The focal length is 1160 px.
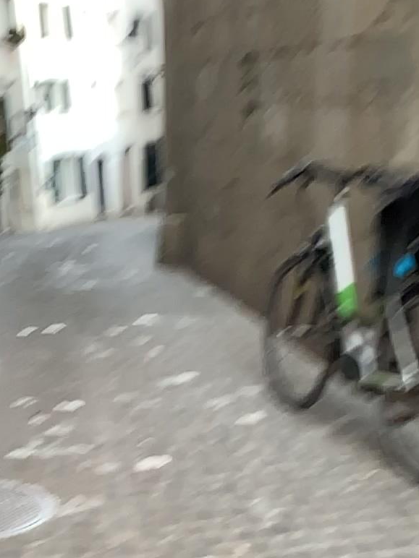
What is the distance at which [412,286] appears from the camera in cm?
413

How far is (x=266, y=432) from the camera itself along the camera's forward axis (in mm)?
4812

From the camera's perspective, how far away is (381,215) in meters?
4.19

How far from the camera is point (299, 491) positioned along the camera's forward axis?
13.4 ft
